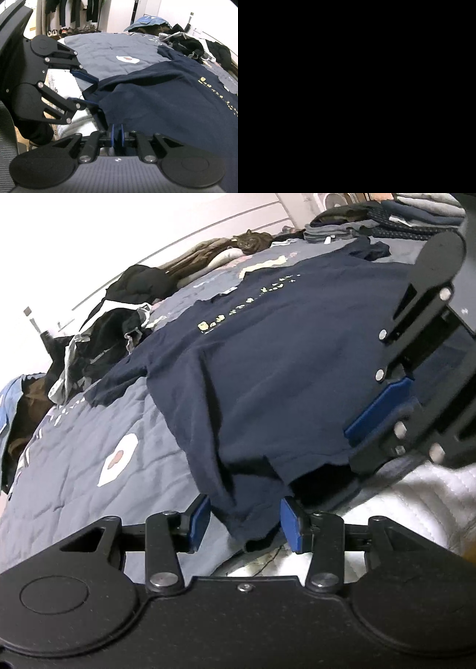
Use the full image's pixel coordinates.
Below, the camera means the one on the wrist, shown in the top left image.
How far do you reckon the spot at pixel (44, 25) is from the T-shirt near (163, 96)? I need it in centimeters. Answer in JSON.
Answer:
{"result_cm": 211.2}
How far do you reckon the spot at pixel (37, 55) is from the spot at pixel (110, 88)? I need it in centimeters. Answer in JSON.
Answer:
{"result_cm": 14.4}
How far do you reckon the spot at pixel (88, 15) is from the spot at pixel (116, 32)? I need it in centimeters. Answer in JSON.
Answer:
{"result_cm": 62.7}
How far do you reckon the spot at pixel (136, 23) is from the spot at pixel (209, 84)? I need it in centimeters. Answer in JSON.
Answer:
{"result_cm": 104.0}
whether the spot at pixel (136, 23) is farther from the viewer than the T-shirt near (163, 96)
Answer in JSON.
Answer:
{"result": true}
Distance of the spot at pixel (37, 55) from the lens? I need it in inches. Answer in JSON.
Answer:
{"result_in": 4.4}
